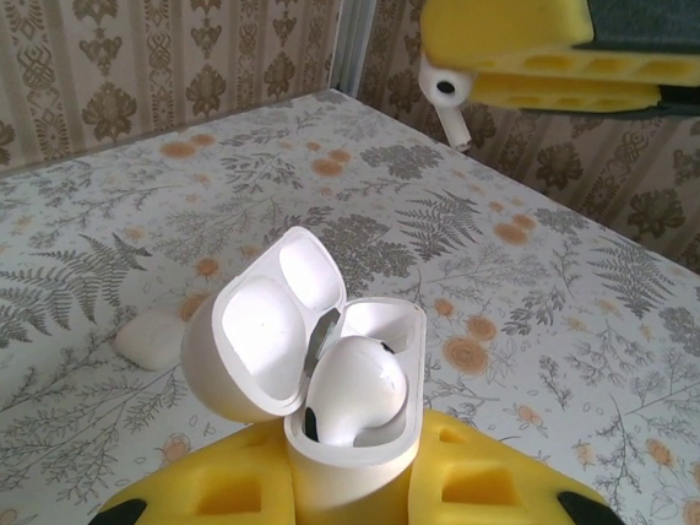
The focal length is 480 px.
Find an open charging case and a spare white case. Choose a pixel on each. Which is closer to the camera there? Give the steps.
Open charging case: at (350, 481), depth ≈ 6.6 cm
Spare white case: at (151, 340), depth ≈ 33.7 cm
Compare the depths: 6.6 < 33.7
Closer to the camera: open charging case
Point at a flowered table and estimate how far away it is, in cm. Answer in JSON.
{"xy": [68, 242], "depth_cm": 42.3}
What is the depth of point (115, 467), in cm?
28.7
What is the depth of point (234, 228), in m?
0.48
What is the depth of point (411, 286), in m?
0.46
